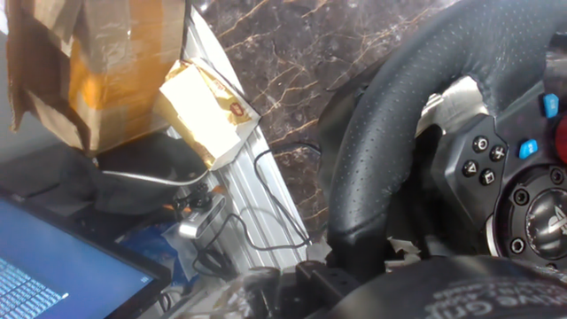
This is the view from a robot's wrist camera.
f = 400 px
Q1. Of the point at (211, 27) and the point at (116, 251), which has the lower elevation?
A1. point at (211, 27)

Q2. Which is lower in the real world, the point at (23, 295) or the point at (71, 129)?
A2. point at (71, 129)

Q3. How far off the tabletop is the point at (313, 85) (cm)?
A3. 0.0

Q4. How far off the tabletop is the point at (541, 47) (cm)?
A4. 16.1

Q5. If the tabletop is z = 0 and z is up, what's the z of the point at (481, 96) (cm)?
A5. 17.8

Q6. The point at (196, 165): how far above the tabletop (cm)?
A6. 4.9

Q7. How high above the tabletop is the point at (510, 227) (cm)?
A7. 19.0

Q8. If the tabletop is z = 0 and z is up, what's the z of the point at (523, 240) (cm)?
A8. 18.8

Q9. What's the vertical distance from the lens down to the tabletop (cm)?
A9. 42.4

